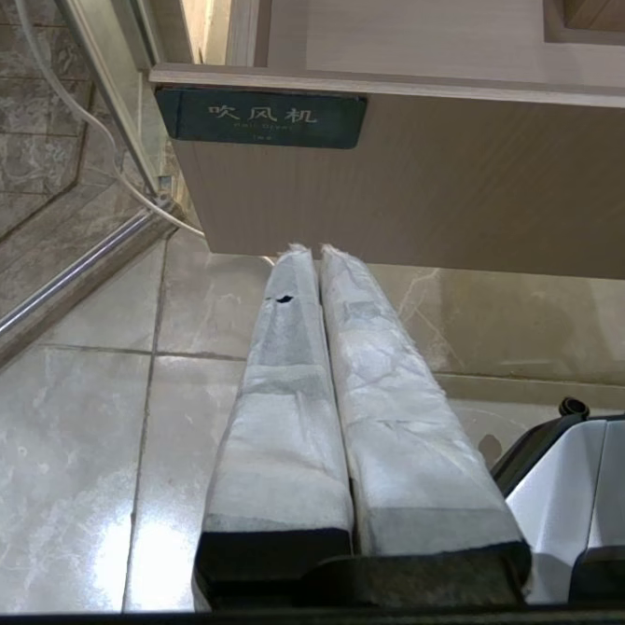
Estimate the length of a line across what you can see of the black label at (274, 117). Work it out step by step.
Physical size ≈ 9.5 cm
Opposite edges: (160, 112), (362, 122)
Size in the image = √((362 - 160)² + (122 - 112)²) = 202 px
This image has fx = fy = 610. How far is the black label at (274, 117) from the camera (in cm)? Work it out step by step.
Depth = focal length · physical size / size in the image = 610 · 9.5 / 202 = 28.7 cm
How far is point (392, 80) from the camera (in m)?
0.264
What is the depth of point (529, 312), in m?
0.696
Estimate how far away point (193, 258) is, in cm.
72.1
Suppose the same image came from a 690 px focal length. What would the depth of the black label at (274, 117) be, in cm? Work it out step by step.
Depth = focal length · physical size / size in the image = 690 · 9.5 / 202 = 32.5 cm
